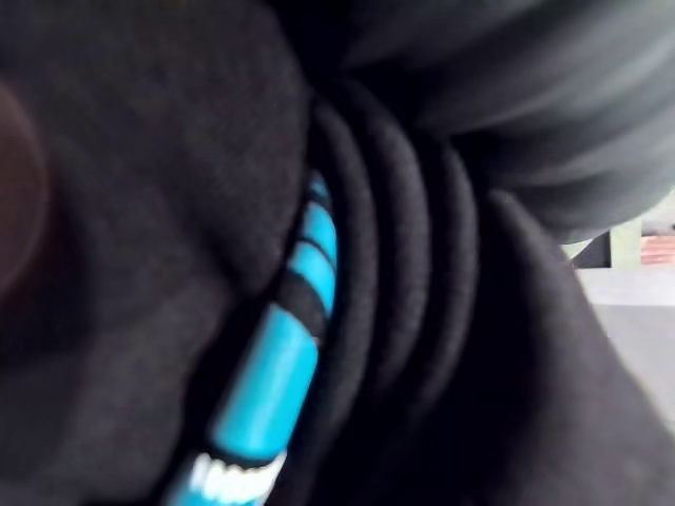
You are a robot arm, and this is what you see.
What's the camera depth reading for the spot at <643, 209> (millimeters)? Format: JSON Answer: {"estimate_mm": 79}
distance from camera to the spot at <529, 134> (millimeters)? Format: JSON Answer: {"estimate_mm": 65}
What is the distance between the spot at <529, 134> and the spot at <377, 46>, measured point to point (millimeters)? Format: JSON Answer: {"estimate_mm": 35}
Find the distance between the spot at <377, 46> and the camera. [millimeters] Format: JSON Answer: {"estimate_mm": 60}
Depth reading at the spot at <655, 125> (millimeters)? Format: JSON Answer: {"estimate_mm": 62}
Need depth of the spot at <130, 169> from the camera. [millimeters] Format: JSON Answer: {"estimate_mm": 61}
